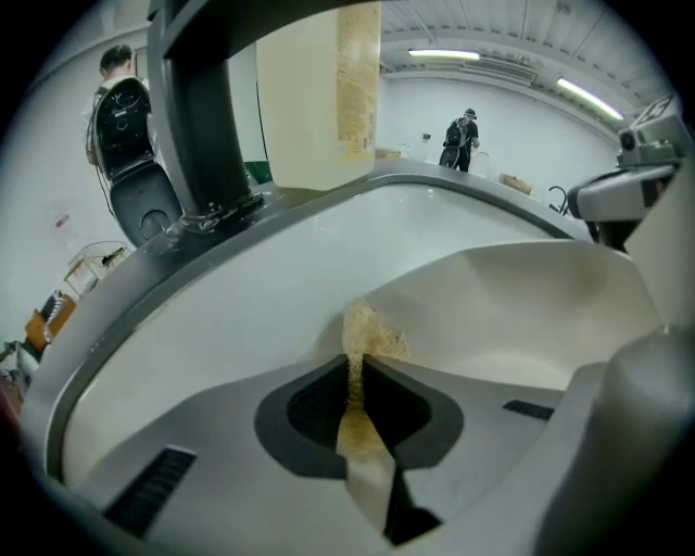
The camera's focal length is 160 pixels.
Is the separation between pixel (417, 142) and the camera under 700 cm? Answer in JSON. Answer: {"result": true}
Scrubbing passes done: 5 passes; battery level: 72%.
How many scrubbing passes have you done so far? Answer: I have done 5 scrubbing passes so far.
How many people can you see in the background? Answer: I can see two people in the background.
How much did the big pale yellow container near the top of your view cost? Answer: I can't tell what the container cost from this photo.
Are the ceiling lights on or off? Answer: The ceiling lights are on.
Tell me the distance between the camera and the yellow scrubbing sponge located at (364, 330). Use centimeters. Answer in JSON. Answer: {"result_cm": 11.3}
